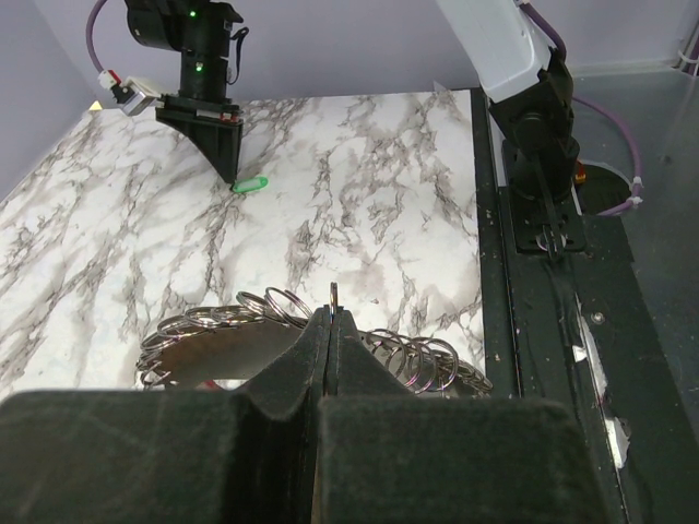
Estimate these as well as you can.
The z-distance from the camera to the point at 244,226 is 22 inches.
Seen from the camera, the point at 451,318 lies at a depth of 17 inches.
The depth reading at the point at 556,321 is 16 inches.
